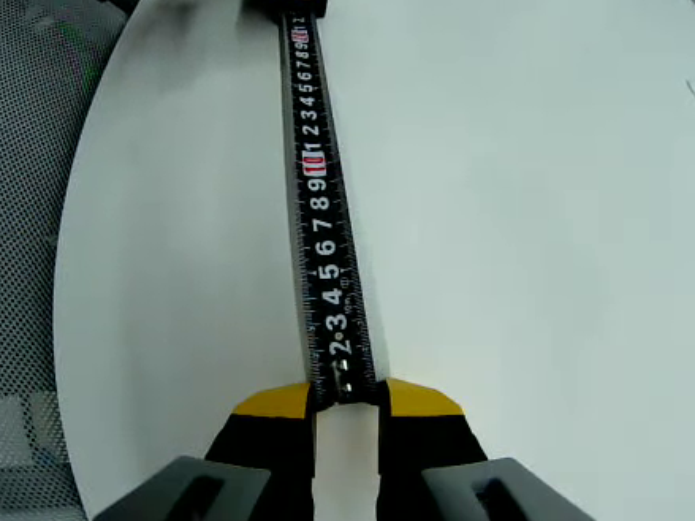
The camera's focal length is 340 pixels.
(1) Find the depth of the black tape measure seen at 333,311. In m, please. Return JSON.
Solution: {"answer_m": 0.115}
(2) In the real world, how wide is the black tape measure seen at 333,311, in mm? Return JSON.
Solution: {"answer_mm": 21}
